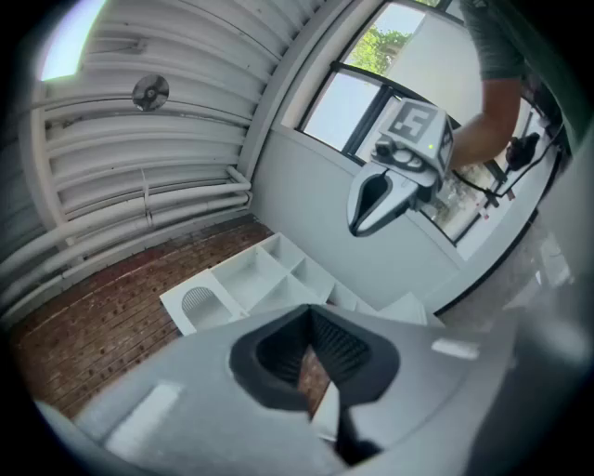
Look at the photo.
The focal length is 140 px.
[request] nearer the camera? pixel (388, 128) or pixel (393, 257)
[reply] pixel (388, 128)
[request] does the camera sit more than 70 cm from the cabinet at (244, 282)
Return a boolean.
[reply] true
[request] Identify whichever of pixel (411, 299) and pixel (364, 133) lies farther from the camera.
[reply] pixel (364, 133)
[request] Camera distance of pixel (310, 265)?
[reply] 121.0 cm
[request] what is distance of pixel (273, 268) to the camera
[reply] 102.9 cm
